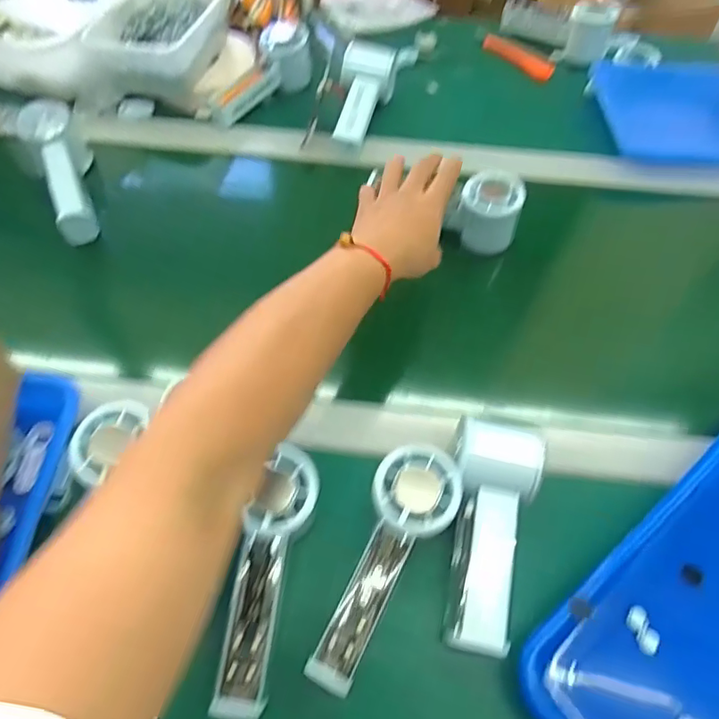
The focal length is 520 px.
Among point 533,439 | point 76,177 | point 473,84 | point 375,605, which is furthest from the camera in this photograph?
point 473,84

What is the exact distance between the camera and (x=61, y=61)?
570 mm

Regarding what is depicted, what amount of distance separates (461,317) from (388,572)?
164.1 centimetres

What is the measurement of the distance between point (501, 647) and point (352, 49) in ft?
2.006

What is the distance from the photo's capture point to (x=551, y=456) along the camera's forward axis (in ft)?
1.673

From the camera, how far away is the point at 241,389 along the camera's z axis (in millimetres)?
255

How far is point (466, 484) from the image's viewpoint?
368 millimetres

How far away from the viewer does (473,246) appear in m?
0.532

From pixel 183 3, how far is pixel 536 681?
0.777 metres

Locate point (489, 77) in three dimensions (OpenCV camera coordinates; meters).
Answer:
(0.169, -0.368, 0.678)

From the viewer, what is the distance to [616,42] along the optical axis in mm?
703

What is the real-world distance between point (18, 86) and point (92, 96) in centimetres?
9.9

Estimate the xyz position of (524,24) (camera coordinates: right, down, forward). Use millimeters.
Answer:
(223, -451, 701)

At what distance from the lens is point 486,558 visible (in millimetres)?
355

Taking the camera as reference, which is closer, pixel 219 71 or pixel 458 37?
pixel 219 71

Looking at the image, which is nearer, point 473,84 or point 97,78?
point 97,78

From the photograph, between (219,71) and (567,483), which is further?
(219,71)

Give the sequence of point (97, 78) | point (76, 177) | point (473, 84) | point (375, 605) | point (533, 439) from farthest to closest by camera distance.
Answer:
point (473, 84) → point (97, 78) → point (76, 177) → point (533, 439) → point (375, 605)

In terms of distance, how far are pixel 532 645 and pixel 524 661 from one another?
0.44 inches

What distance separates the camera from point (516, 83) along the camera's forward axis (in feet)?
2.222

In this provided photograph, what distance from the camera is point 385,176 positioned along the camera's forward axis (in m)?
0.443

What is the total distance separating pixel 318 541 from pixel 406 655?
0.099 meters

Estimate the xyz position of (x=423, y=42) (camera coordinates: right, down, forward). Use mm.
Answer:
(87, -433, 711)
